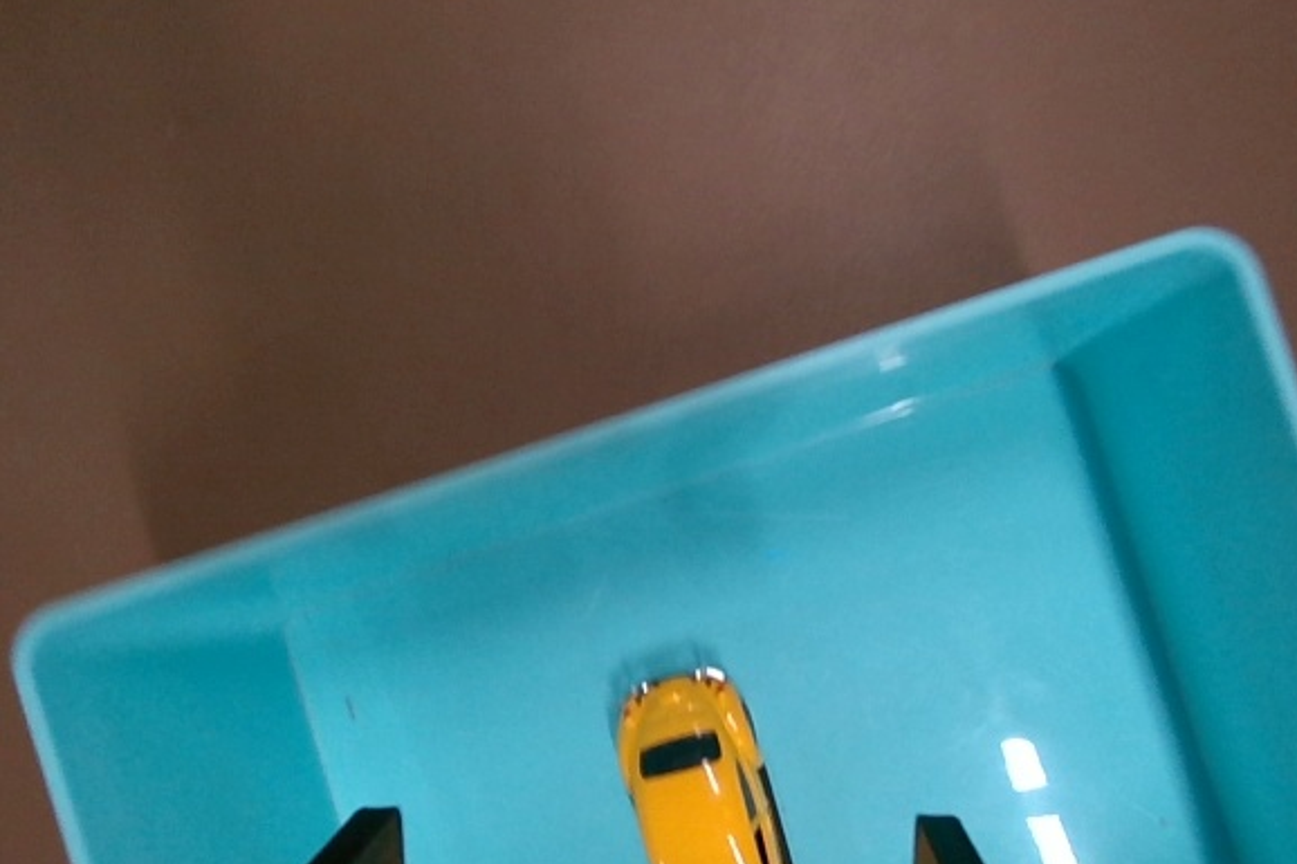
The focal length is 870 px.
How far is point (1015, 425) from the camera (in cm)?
30.0
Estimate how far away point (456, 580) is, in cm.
31.2
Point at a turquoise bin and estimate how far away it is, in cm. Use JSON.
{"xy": [1010, 548], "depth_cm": 30.0}
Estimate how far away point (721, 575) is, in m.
0.31
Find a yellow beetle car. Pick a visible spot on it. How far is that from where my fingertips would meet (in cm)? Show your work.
Where the fingertips would meet: pixel (666, 833), depth ≈ 16.4 cm
Yellow beetle car: pixel (690, 761), depth ≈ 27.8 cm
Forward = object depth - fingertip depth = 27.8 - 16.4 = 11.4 cm
Right of the fingertips ≈ 0.0 cm
Down from the fingertips ≈ 1.9 cm
Straight-line distance = sqrt(forward^2 + right^2 + down^2) = sqrt(11.4^2 + 0.0^2 + 1.9^2) = 11.6 cm
